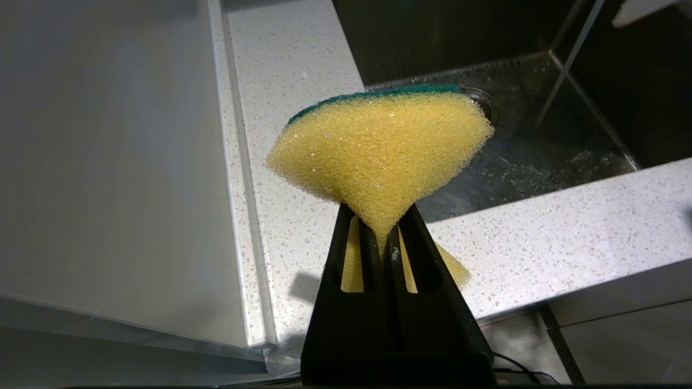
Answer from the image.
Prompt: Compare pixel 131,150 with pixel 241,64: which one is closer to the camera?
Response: It's pixel 131,150.

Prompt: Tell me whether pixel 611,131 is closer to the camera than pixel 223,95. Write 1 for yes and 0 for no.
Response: 0

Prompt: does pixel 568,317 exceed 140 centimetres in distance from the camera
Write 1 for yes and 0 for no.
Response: 0

